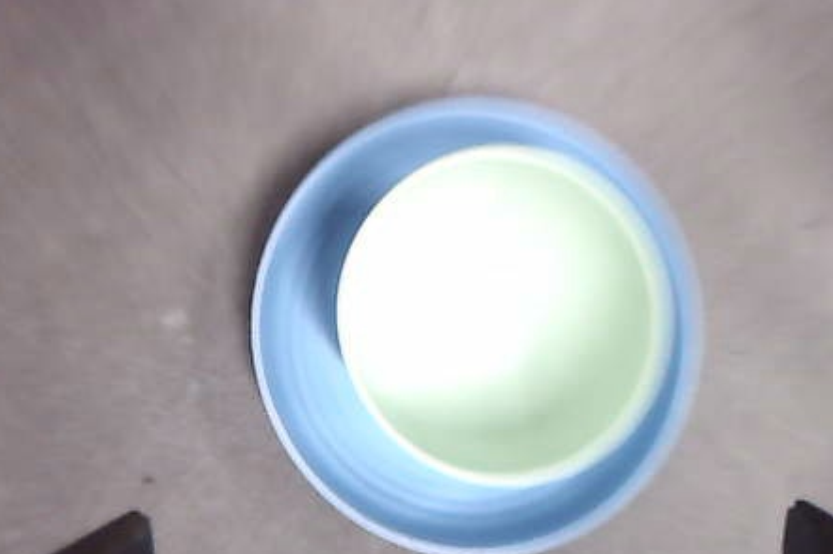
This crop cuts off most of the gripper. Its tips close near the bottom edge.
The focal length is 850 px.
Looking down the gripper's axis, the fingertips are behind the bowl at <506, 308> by 27.2 cm.
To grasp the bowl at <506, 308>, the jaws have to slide right.
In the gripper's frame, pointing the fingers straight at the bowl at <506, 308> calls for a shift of 1.5 cm right and 6.1 cm down.
